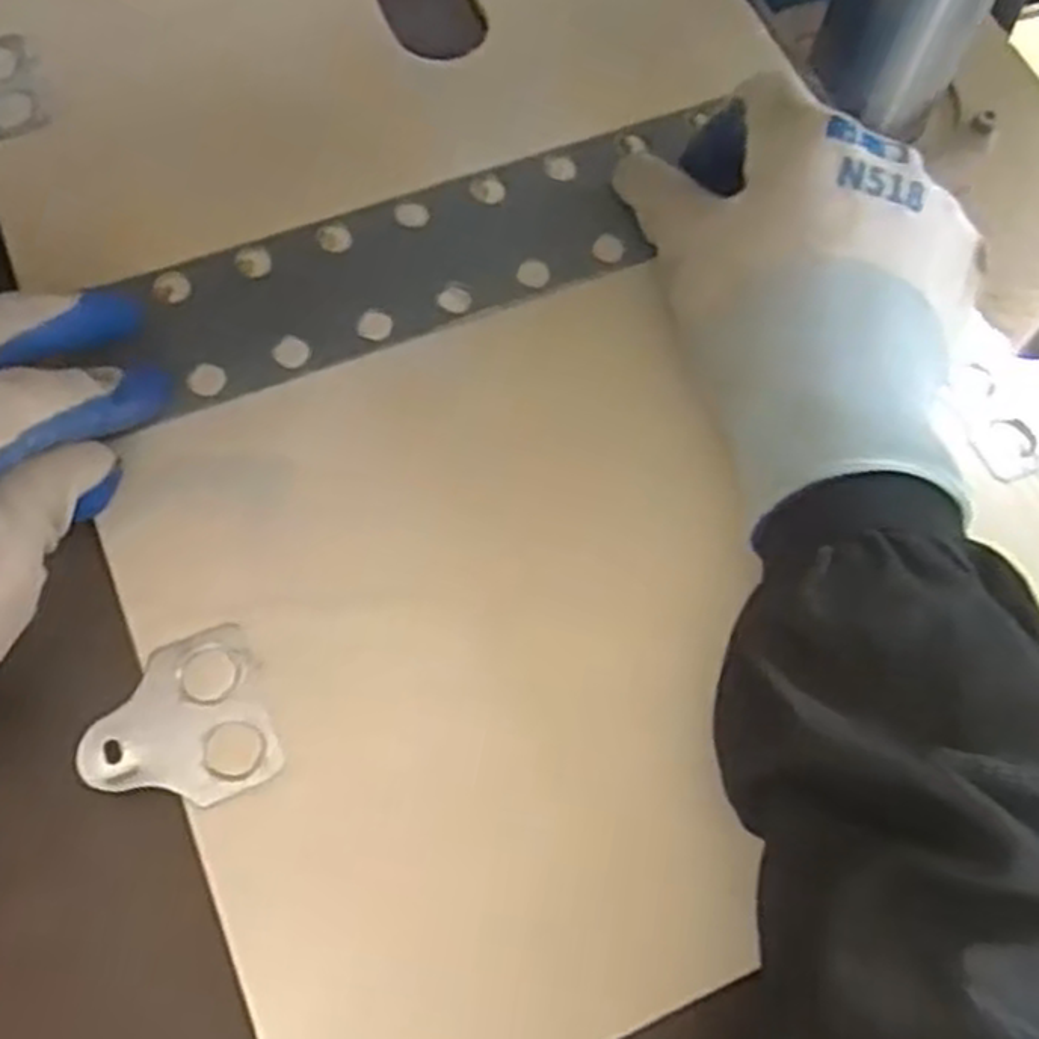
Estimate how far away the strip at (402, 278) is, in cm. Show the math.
Edges: (124, 290), (715, 106)
True size ≈ 22.1 cm
Size in the image = √((715 − 124)² + (290 − 106)²) = 619 px
Focal length ≈ 1070 px
Depth = focal length × true size ÷ size in the image = 1070 × 22.1 ÷ 619 = 38.2 cm
